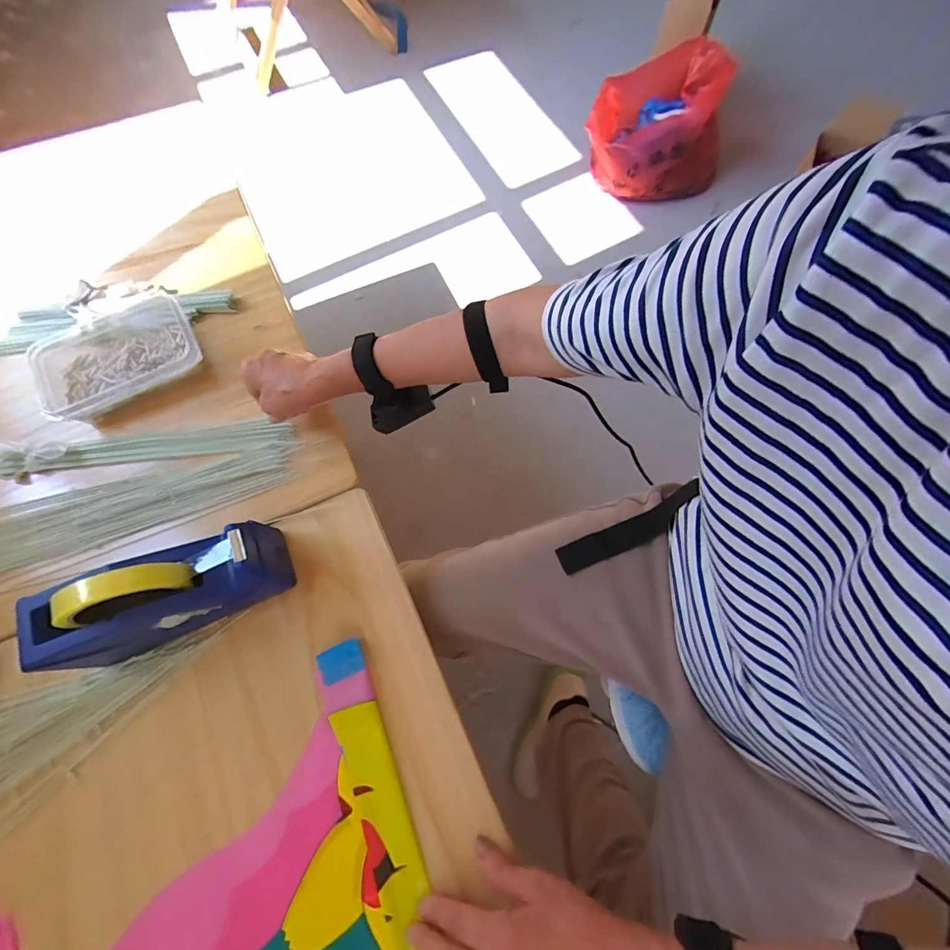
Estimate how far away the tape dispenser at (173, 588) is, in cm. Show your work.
Endpoints: (17, 647), (287, 547)
Actual size ≈ 27.6 cm
Size in the image = sqrt((287 - 17)^2 + (647 - 547)^2) = 288 px
Focal length ≈ 410 px
Distance from the camera = focal length * actual size / size in the image = 410 * 27.6 / 288 = 39.3 cm
